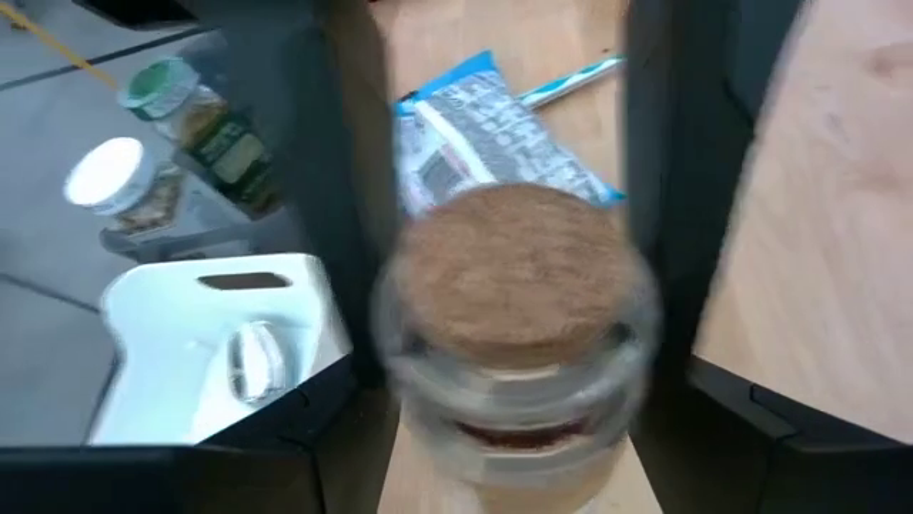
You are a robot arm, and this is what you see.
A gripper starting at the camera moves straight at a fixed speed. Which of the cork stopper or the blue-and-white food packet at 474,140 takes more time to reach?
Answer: the blue-and-white food packet
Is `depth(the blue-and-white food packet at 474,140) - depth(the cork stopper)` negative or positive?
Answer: positive
